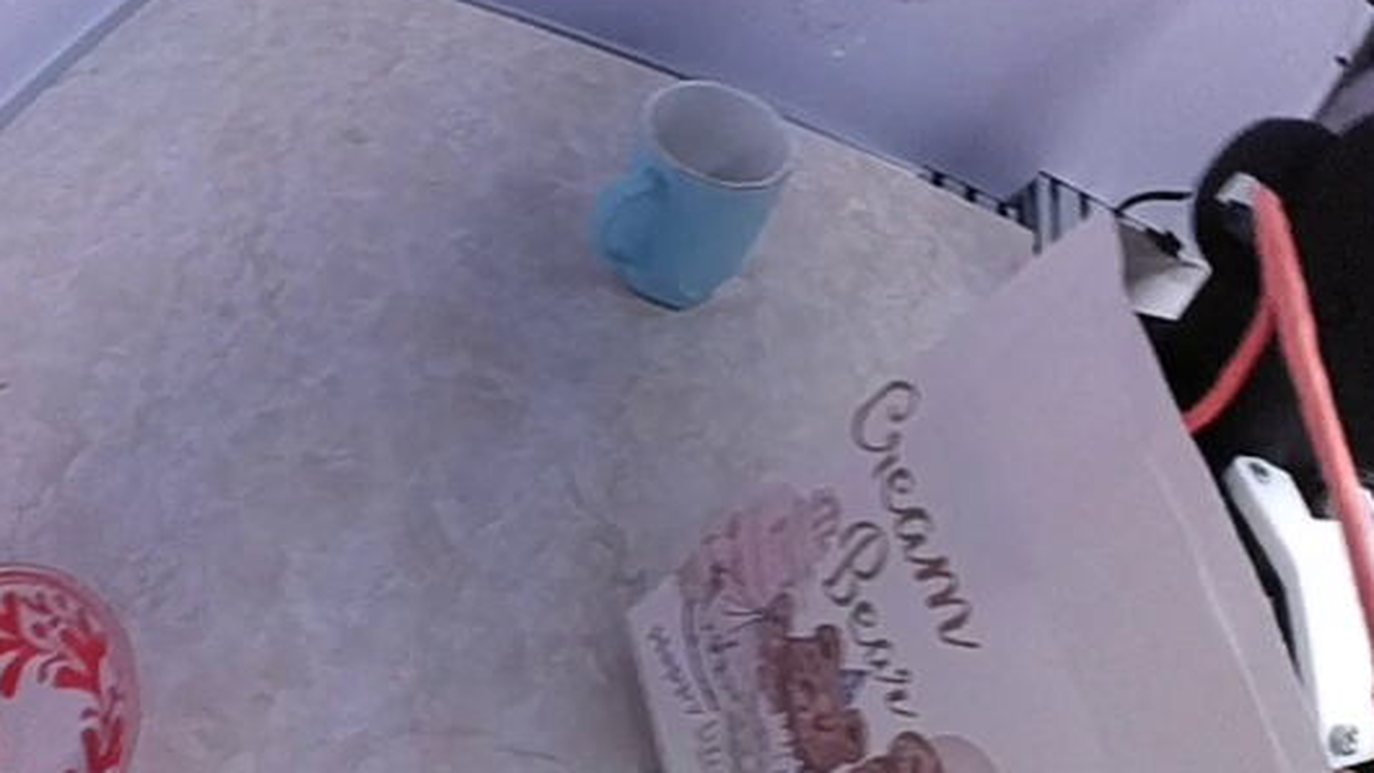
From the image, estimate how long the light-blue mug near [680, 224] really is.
From one end to the other, the light-blue mug near [680, 224] is roughly 12.1 centimetres.
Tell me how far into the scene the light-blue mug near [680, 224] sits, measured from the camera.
The camera's distance to the light-blue mug near [680, 224] comes out to 45.7 centimetres.
